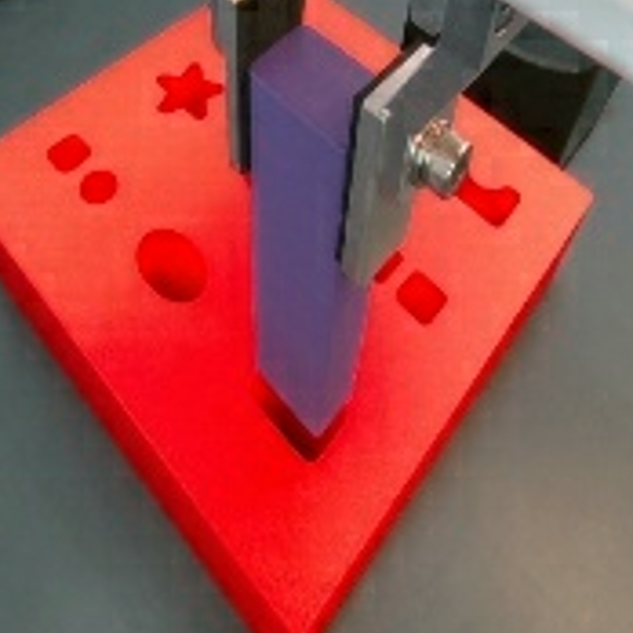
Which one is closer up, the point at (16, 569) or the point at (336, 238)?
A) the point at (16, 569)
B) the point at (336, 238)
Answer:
B
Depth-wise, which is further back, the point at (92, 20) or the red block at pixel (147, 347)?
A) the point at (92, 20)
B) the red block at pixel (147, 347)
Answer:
A
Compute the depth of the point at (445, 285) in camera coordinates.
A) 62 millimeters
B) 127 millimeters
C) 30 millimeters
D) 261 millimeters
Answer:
D
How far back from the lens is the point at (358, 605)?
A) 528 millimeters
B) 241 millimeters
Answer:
B
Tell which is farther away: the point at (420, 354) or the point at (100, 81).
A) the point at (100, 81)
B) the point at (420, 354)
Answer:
A
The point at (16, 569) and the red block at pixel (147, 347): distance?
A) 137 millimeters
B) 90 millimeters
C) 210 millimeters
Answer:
B
